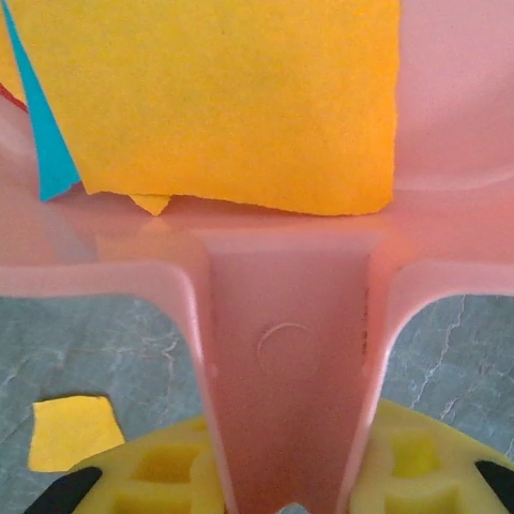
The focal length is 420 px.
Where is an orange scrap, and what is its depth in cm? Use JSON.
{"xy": [223, 97], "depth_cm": 6.5}
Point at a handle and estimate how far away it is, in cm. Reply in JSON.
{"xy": [286, 354], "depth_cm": 6.4}
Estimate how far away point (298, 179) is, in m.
0.07
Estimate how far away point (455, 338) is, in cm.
28.4
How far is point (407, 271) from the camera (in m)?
0.05
